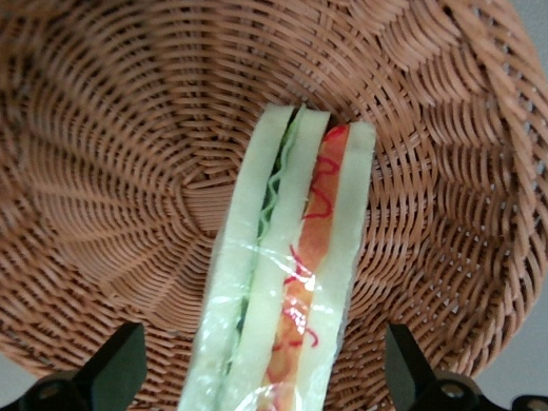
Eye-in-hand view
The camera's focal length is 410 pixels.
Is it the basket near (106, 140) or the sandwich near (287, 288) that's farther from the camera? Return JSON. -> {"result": "basket"}
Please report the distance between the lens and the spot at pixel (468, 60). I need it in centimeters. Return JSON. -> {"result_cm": 13.1}
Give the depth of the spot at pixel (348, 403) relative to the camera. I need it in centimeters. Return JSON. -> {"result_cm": 23.1}
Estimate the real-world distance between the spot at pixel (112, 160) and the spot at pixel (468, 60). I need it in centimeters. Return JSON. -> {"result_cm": 16.8}
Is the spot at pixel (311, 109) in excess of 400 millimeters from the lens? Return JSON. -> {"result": false}
